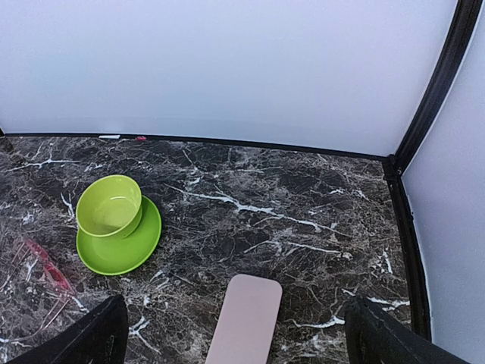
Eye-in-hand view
Would you say the green bowl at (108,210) is less than 0.2 m from the gripper's fingertips? Return a boolean.

False

Up or down in my own frame, to aim at the pink case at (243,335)?

down

In the approach direction, what's the distance between the fingertips and the pink case, in meters? A rough figure will do. Digits only.

0.11

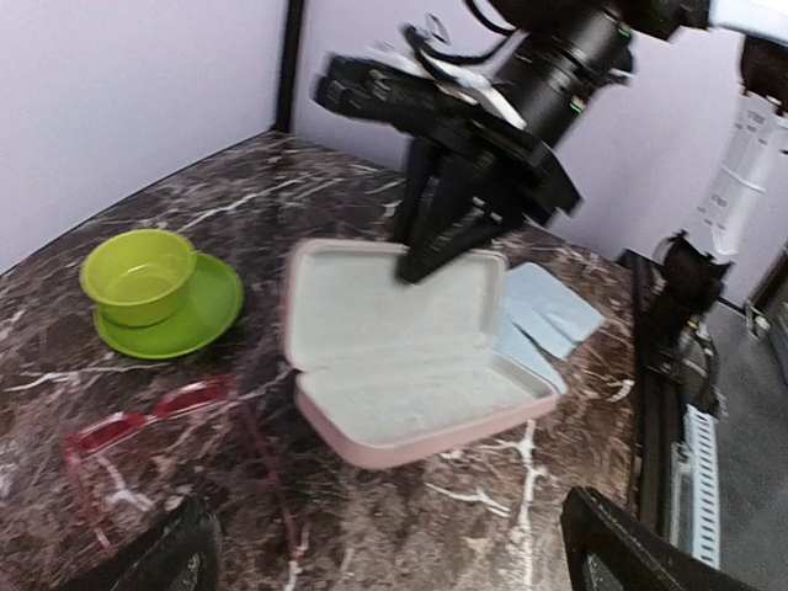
Would you say the pink case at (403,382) is less than 0.1 m from the gripper's fingertips? Return a boolean.

False

In the approach direction, what's the distance between the fingertips and the green bowl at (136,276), in meters? A rough figure will do. Digits only.

0.30

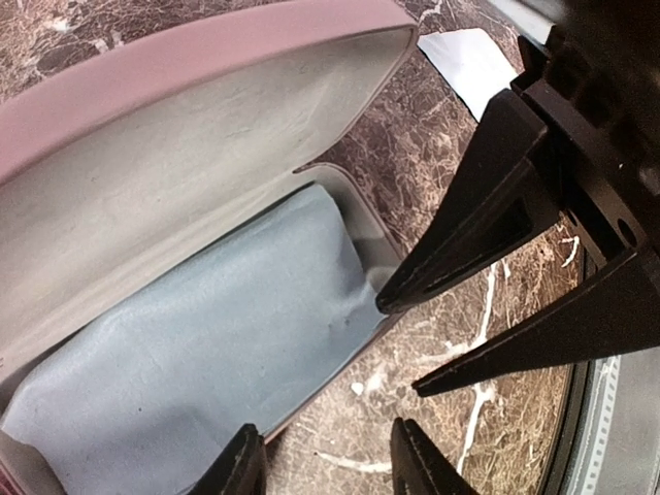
Would you say the light blue cloth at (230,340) is less than 0.03 m from the gripper's fingertips? Return a boolean.

False

